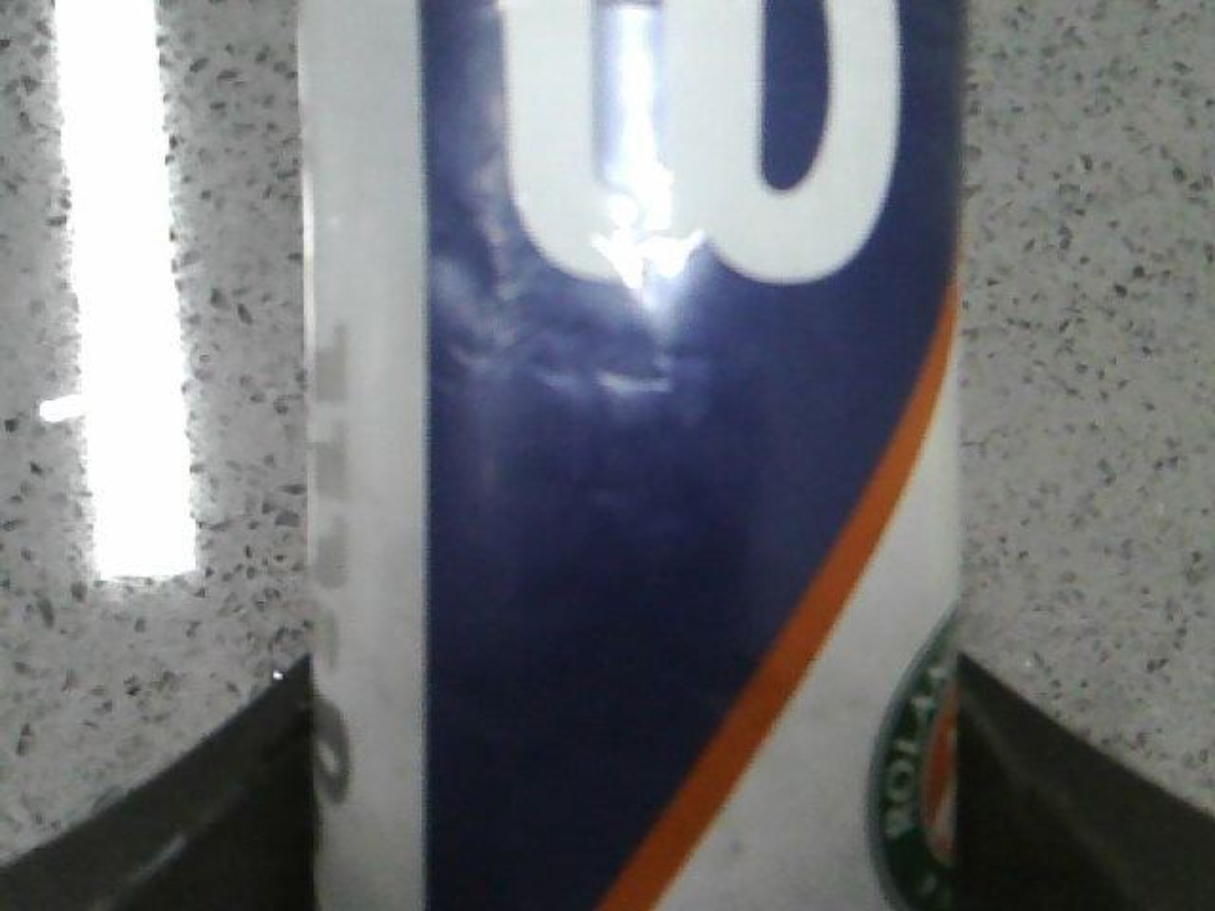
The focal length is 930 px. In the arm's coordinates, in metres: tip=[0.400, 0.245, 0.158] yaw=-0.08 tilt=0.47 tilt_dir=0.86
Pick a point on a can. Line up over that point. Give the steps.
Can: pixel (629, 477)
Going straight down, the gripper lands at: (625, 690)
Offset right in the picture: about -0.012 m
Offset up in the picture: about 0.028 m
Picture right, in the arm's axes = (cos(yaw), sin(yaw)) = (cos(-0.08), sin(-0.08)) = (0.997, -0.080)
Picture up, in the arm's axes = (-sin(yaw), cos(yaw)) = (0.080, 0.997)
Move = offset right * picture right + offset up * picture up = -0.012 * (0.997, -0.080) + 0.028 * (0.080, 0.997) = (-0.010, 0.029) m
Goal = tip + move = (0.400, 0.245) + (-0.010, 0.029) = (0.390, 0.274) m
Length of the move = sqrt((-0.010)^2 + 0.029^2) = 0.031 m
Already lined up (within 0.02 m)? 0.031 >= 0.02, so no
